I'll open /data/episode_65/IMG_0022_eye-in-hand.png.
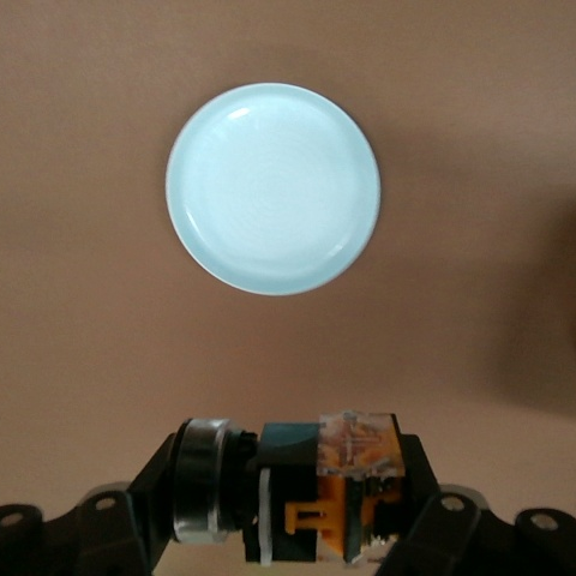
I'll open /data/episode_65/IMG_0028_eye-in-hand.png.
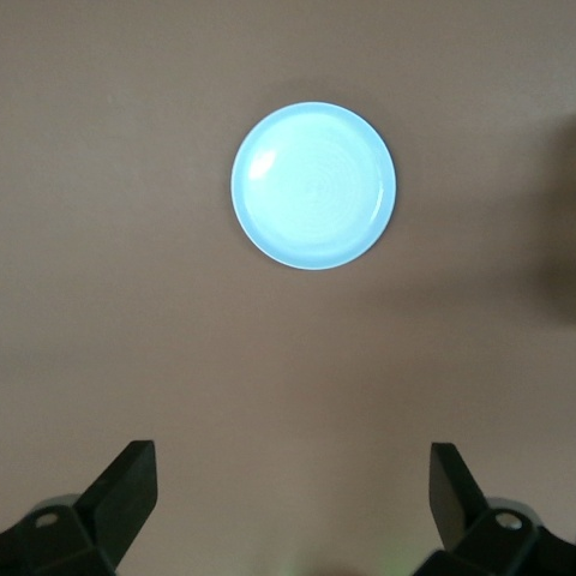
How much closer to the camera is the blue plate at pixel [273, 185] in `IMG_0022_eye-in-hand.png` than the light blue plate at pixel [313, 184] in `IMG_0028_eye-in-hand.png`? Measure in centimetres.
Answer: 12.0
